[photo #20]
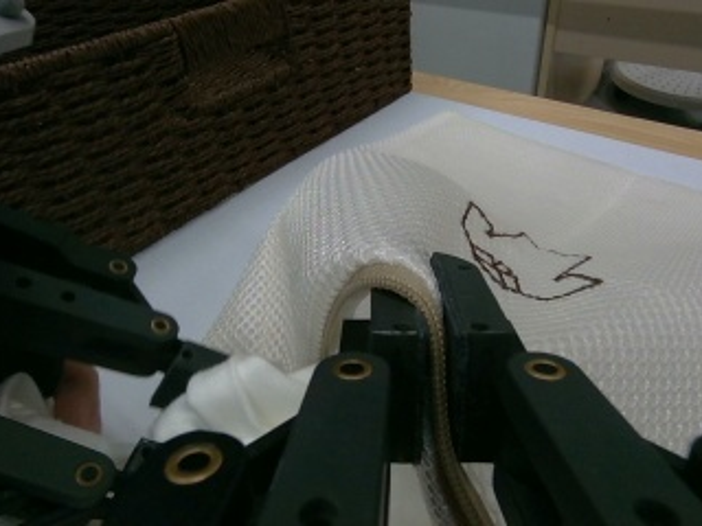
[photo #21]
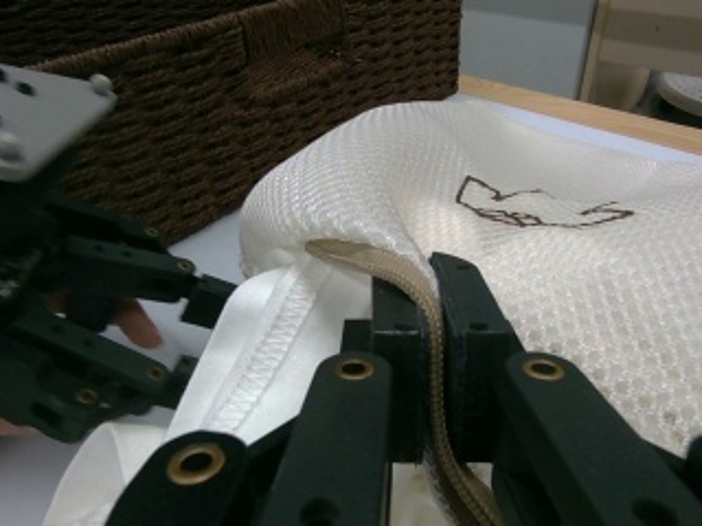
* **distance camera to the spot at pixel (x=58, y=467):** 20.3 cm
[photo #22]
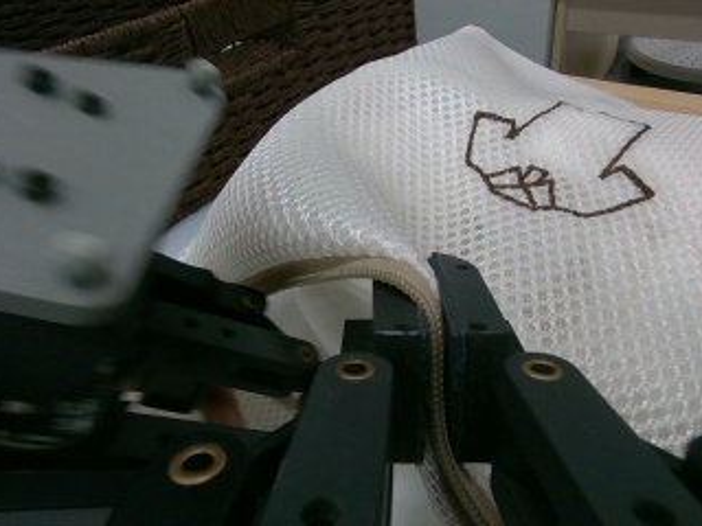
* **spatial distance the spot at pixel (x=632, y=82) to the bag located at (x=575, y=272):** 188.2 cm
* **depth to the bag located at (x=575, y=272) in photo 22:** 12.9 cm
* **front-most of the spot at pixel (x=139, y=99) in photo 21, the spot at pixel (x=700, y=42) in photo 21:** The spot at pixel (x=139, y=99) in photo 21
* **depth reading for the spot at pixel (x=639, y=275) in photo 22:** 12.9 cm
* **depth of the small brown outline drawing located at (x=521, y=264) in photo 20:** 23.5 cm
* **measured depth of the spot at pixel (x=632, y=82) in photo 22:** 162.5 cm
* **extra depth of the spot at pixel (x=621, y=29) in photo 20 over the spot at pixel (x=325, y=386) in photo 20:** 111.4 cm
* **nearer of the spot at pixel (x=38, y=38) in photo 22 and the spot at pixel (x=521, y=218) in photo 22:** The spot at pixel (x=521, y=218) in photo 22
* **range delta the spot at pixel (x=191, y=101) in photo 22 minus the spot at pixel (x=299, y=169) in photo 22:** -4.1 cm
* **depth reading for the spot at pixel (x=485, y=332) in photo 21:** 7.7 cm
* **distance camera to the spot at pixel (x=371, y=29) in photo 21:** 35.0 cm
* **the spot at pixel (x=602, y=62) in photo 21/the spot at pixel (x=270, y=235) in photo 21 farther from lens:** The spot at pixel (x=602, y=62) in photo 21
